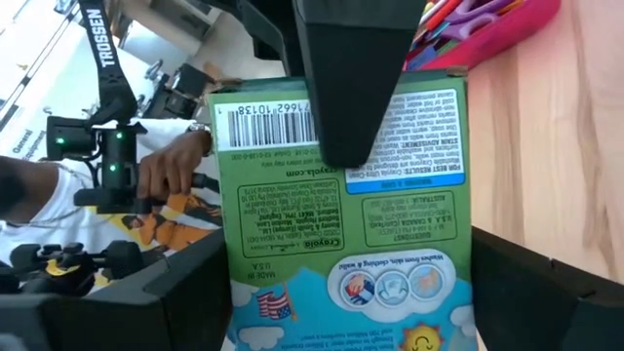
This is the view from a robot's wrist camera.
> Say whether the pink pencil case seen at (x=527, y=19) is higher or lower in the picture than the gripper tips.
higher
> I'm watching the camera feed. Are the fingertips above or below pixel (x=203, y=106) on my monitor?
below
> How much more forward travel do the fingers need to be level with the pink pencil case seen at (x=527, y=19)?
8 inches
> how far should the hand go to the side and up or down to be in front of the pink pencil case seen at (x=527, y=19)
7 inches right; 4 inches up
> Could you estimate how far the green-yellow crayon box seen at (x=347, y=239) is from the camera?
3 inches
